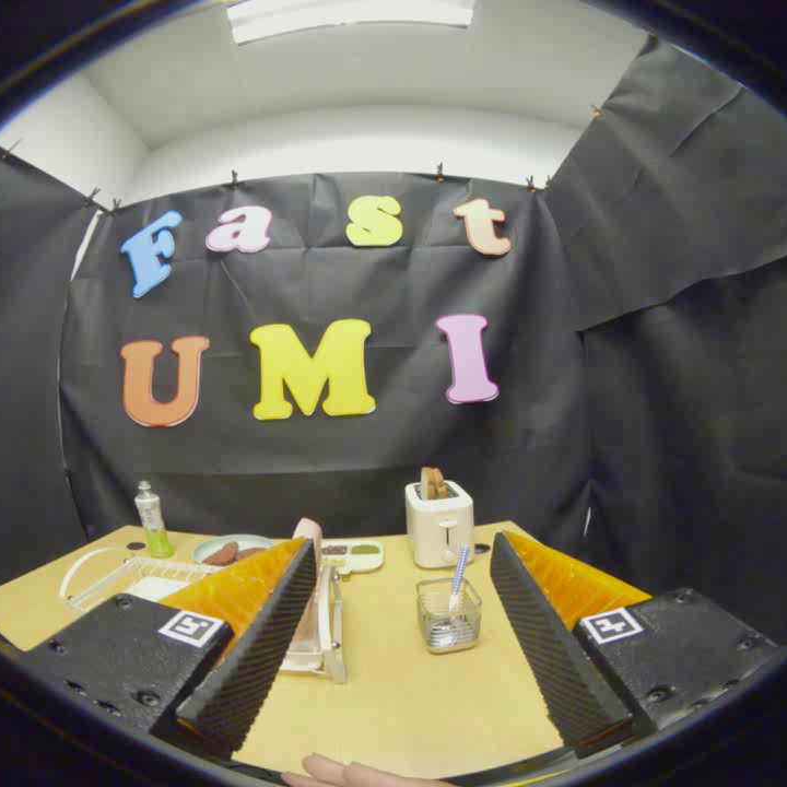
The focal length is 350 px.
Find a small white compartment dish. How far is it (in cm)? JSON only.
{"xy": [352, 554], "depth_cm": 71.2}
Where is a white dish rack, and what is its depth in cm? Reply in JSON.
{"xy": [321, 639], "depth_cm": 29.7}
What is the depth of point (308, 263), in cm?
100.2
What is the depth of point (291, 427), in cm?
95.2
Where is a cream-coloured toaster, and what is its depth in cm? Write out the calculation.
Pixel: (439, 525)
Edges: (407, 527), (474, 520)
Apparent size = sqrt((474 - 407)**2 + (527 - 520)**2) = 67 px
Physical size ~ 13.2 cm
Depth = focal length * physical size / apparent size = 350 * 13.2 / 67 = 69.0 cm
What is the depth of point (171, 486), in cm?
85.9
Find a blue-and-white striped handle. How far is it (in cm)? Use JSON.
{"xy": [458, 577], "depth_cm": 43.1}
